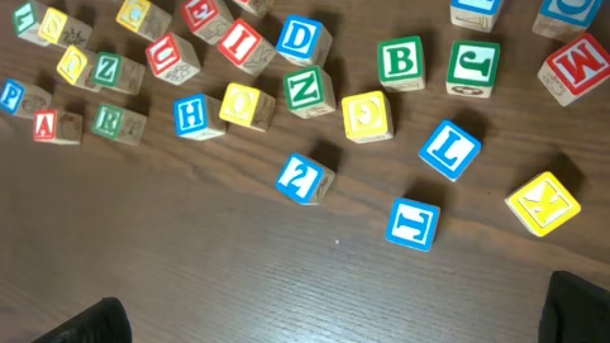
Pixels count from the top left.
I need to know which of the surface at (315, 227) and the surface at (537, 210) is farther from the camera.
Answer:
the surface at (315, 227)
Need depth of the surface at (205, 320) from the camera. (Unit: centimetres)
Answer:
35.8 cm
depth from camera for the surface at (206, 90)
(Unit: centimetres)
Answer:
37.4 cm
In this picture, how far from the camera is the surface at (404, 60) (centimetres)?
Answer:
28.2 cm
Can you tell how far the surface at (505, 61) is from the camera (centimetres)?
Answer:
28.6 cm
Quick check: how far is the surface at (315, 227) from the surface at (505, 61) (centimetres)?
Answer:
18.7 cm
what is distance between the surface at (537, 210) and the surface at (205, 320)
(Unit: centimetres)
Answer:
27.5 cm
